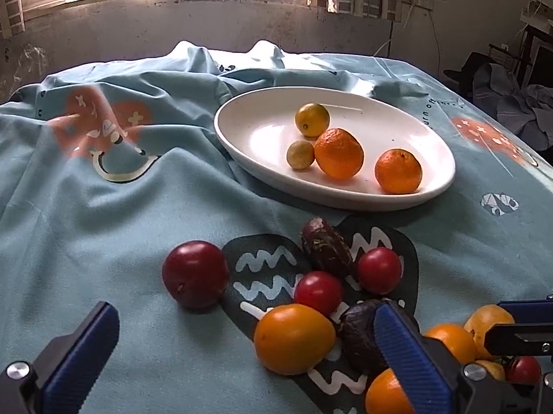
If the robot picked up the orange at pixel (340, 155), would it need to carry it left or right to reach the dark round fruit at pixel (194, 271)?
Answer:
left
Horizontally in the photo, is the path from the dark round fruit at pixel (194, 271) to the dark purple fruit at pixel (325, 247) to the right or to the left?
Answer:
right
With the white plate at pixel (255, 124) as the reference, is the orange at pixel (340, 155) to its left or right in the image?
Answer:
right
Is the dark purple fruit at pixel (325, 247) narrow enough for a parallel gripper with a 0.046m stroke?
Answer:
yes
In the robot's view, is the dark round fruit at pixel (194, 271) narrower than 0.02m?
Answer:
no
